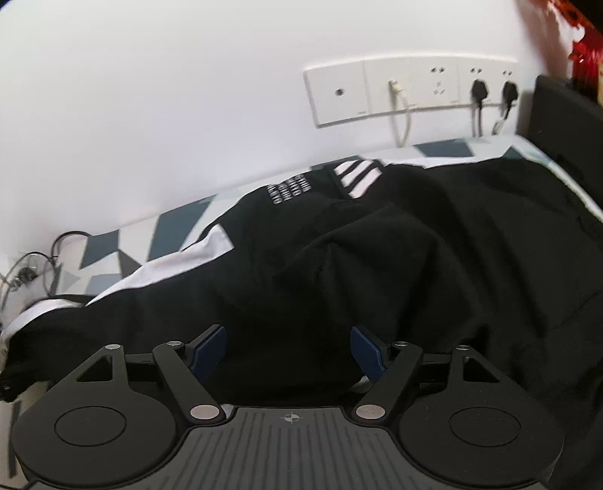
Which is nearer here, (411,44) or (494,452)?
(494,452)

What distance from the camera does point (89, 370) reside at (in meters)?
0.067

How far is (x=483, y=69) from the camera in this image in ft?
1.056

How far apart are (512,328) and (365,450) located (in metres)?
0.219

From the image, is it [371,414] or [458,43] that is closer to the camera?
[371,414]

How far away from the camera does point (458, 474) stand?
0.108 feet

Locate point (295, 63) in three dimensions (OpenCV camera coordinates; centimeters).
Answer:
(0.9, -27.9, 33.5)

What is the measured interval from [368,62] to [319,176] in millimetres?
199

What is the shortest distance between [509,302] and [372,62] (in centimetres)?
36.5

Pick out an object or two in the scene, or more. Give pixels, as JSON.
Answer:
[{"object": "black garment", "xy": [377, 271]}]

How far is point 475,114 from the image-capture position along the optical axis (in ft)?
1.274

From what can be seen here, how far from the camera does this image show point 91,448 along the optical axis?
0.036 metres

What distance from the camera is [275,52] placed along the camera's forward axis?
320mm

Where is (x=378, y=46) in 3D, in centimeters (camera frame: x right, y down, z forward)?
(13.0, -31.2, 31.3)

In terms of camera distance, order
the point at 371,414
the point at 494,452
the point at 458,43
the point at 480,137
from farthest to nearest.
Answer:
the point at 480,137
the point at 458,43
the point at 371,414
the point at 494,452

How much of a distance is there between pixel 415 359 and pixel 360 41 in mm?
418

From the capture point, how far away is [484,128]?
0.405 m

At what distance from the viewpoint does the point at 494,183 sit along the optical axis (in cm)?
28.7
